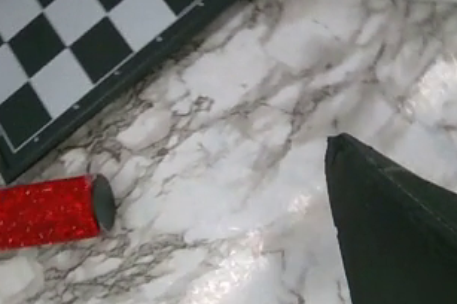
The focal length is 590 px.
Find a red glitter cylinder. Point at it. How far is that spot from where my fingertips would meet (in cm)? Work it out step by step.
Where the fingertips would meet: pixel (159, 146), depth ~ 14.9 cm
Red glitter cylinder: pixel (43, 212), depth ~ 36.0 cm
Ahead = object depth - fingertip depth = 36.0 - 14.9 = 21.1 cm
Right of the fingertips ~ -8.0 cm
Down from the fingertips ~ 6.8 cm
Straight-line distance = sqrt(ahead**2 + right**2 + down**2) = sqrt(21.1**2 + (-8.0)**2 + 6.8**2) = 23.6 cm
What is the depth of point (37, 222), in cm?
36.2
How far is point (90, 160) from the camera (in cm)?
39.9
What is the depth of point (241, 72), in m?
0.382
